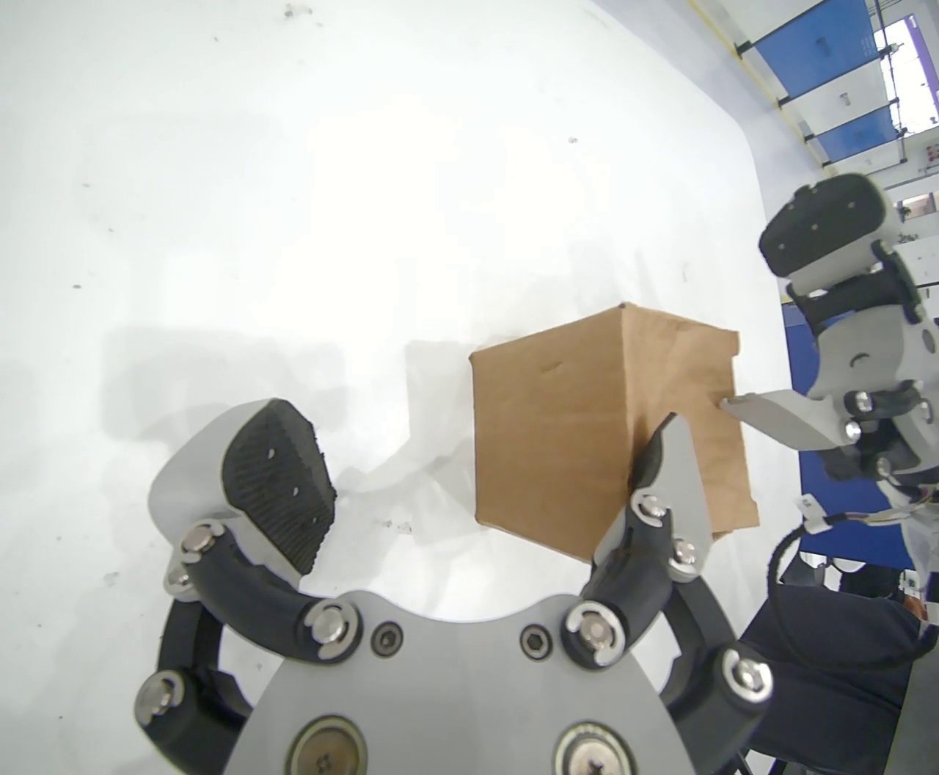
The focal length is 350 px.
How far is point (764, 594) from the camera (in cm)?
37.2
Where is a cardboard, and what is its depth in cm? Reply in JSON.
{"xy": [568, 402], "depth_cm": 11.9}
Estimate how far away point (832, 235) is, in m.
0.158
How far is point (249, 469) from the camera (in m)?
0.082
